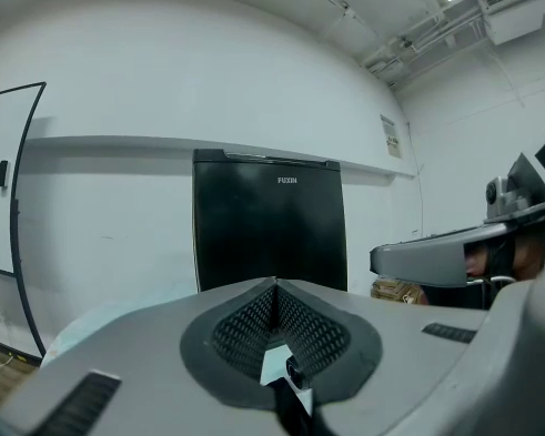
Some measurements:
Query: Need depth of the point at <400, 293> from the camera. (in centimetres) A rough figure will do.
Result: 140 centimetres.
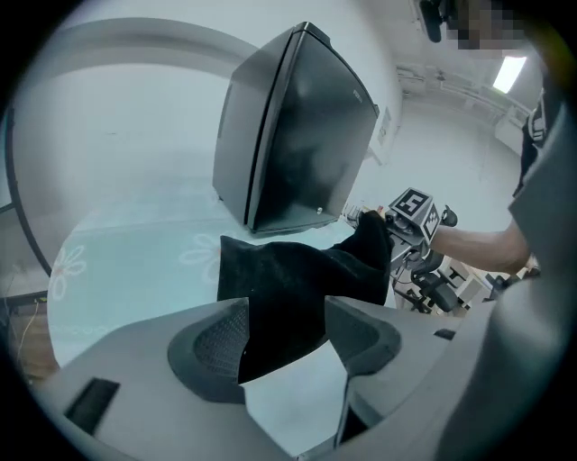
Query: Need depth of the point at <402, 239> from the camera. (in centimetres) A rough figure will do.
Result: 20 centimetres.
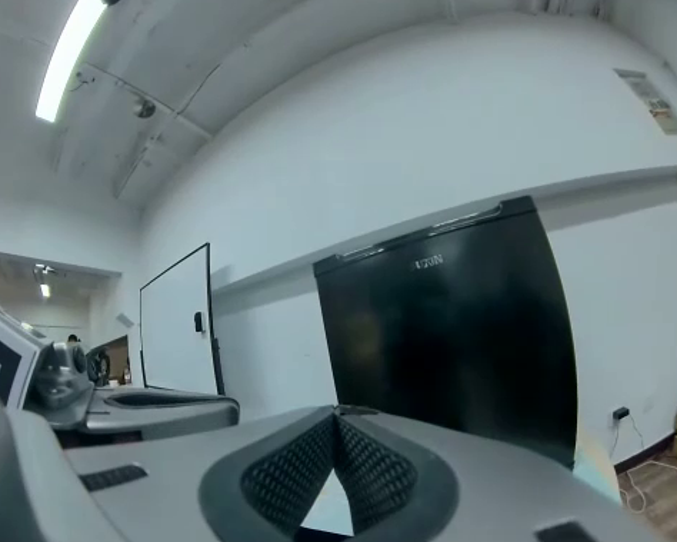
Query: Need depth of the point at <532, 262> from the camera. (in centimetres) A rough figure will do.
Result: 26 centimetres.
